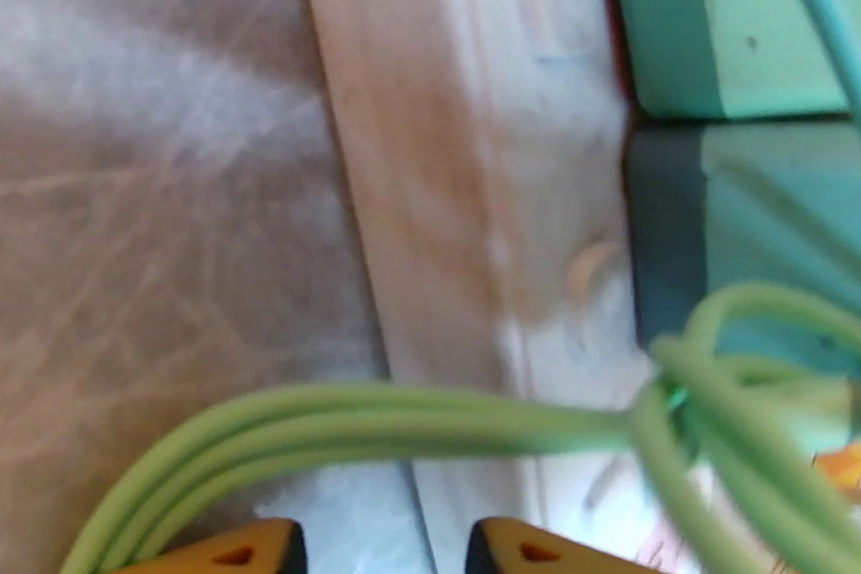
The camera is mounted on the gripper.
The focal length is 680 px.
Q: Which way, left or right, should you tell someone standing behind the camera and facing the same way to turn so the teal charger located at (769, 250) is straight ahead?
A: right
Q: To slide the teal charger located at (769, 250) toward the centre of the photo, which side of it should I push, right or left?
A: right
